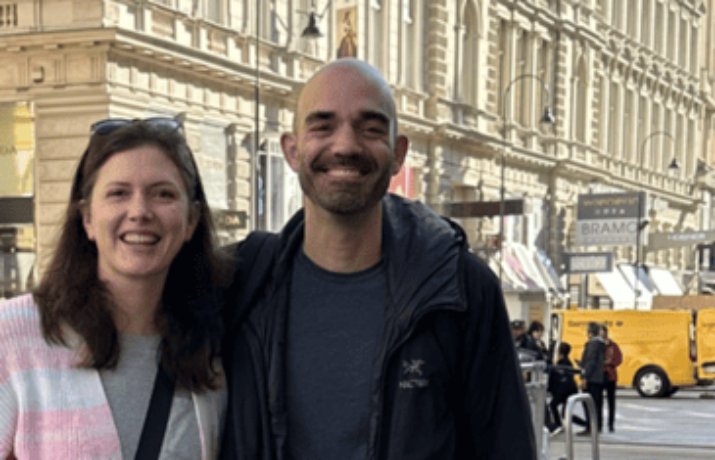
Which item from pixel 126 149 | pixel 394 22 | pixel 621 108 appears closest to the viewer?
pixel 126 149

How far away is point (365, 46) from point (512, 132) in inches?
465

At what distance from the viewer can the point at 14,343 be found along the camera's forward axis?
7.79ft

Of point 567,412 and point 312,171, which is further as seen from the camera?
point 567,412

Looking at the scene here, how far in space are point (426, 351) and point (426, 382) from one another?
7 cm

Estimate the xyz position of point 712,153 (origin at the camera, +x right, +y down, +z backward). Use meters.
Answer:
(21.79, -4.70, -74.48)

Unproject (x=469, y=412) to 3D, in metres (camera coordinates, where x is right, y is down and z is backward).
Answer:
(0.24, 0.40, -2.64)

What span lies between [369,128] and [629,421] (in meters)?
19.5

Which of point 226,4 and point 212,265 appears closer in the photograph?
point 212,265

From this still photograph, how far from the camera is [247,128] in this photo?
89.6 feet

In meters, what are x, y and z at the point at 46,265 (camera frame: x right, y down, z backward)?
(-0.68, 0.08, -2.61)

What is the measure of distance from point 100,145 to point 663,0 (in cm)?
6345

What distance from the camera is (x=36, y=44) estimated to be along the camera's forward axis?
76.4ft

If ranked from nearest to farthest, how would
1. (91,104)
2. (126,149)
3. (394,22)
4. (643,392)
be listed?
(126,149), (91,104), (643,392), (394,22)

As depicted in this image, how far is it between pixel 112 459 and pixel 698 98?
2781 inches

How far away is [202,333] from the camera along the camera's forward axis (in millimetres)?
2500

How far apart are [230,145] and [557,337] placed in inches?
463

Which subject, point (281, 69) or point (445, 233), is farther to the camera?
point (281, 69)

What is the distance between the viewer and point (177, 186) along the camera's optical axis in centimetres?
253

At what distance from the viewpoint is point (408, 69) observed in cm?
3603

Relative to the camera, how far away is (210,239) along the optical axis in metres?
2.68

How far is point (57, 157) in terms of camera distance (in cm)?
2357

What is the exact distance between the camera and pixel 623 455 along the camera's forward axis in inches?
623
